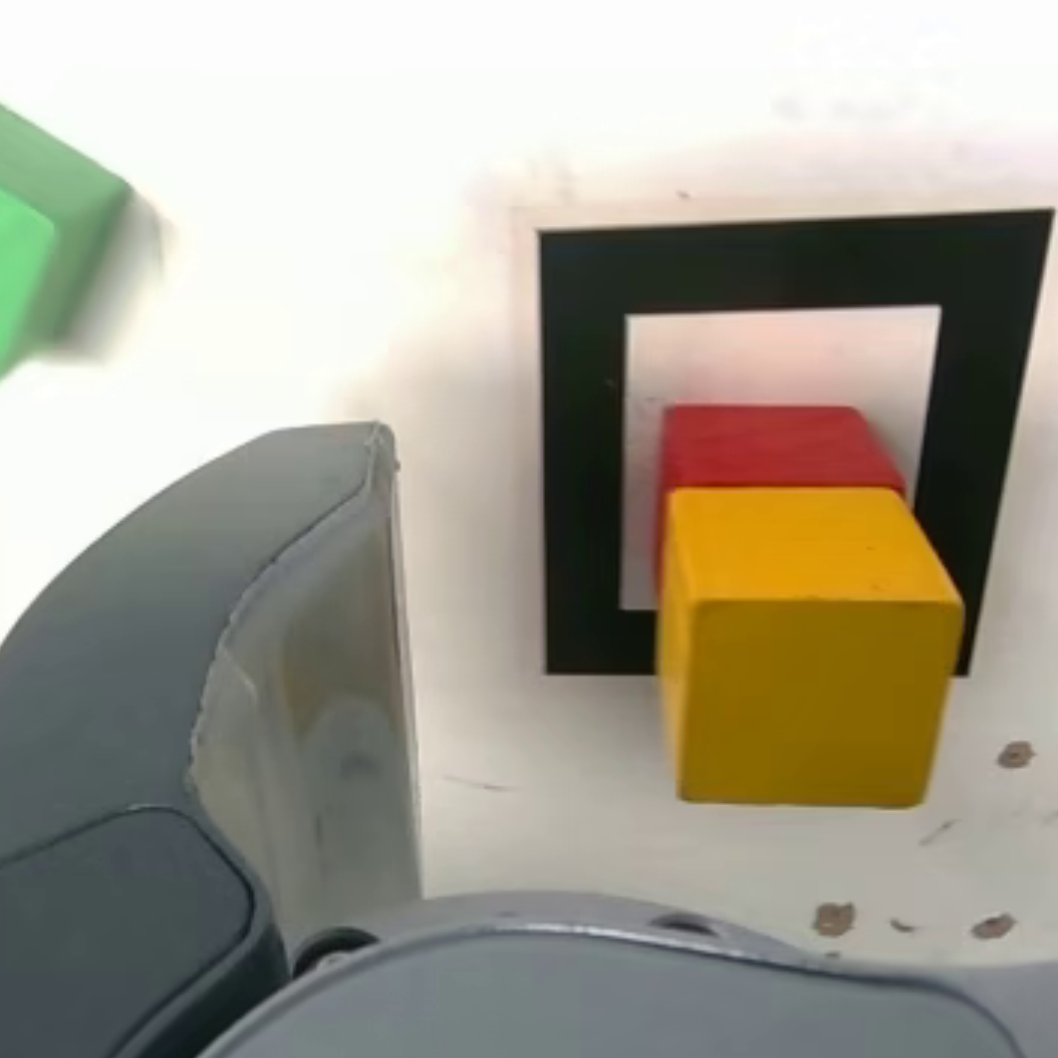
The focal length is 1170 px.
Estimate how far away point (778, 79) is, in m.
0.216
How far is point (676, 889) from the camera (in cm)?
30.7
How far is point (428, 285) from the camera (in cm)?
24.2
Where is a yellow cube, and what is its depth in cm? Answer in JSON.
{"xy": [811, 602], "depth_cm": 17.7}
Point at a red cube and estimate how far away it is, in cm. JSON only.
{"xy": [709, 443], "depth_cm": 22.9}
